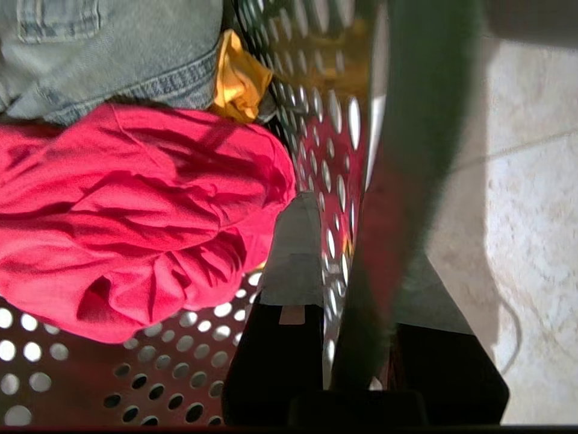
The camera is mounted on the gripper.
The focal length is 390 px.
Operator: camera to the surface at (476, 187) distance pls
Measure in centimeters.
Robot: 43.6 centimeters, roughly.
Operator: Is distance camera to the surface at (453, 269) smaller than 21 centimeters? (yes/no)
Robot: no
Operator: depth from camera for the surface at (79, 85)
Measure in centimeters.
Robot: Close to 23.8 centimeters.
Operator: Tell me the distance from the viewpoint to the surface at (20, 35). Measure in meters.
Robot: That's 0.226 meters.
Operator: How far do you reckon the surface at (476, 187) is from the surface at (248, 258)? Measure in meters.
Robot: It's about 0.298 meters.
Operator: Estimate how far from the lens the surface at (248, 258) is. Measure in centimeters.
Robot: Roughly 27.9 centimeters.
